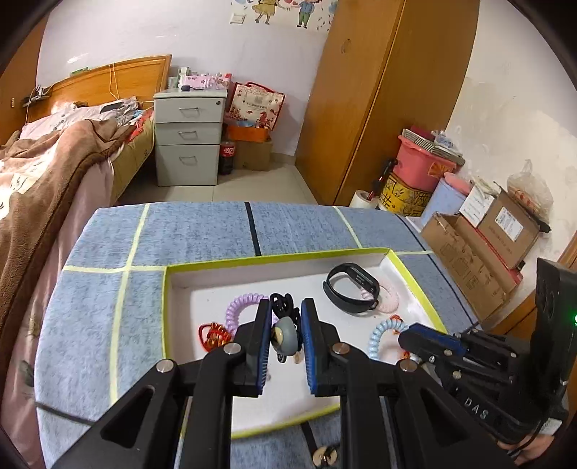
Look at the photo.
How far off is the grey round pendant near [283, 337] from whoever took this picture? Roughly is fine. Say it as you would aloud. -> ten centimetres
I want to know how far the spot at pixel [171, 366] is from the camera. Roughly is fine. Say it as you would aloud. -> six centimetres
camera to the spot at pixel [377, 286] distance pls
Roughly is fine. Say it as you would aloud. -> twenty-three centimetres
Looking at this photo, what's the depth of the spot at pixel [211, 154]? Roughly is fine. Say it as you would aloud. -> one hundred fourteen centimetres
How far off is the spot at pixel [139, 294] from whoever took this picture? Roughly is fine. Say it as you would aloud. -> nineteen centimetres
Can you tell me which is farther away, the spot at pixel [295, 298] or the spot at pixel [236, 384]? -> the spot at pixel [295, 298]
How far does the camera sit from the spot at pixel [228, 132]? Roughly is fine. Say it as you would aloud. -> one hundred twenty-six centimetres
Find the real distance, not the image one, between the grey round pendant near [283, 337] and the spot at pixel [171, 366]. Roughly is fine. Say it as you would aloud. -> five centimetres
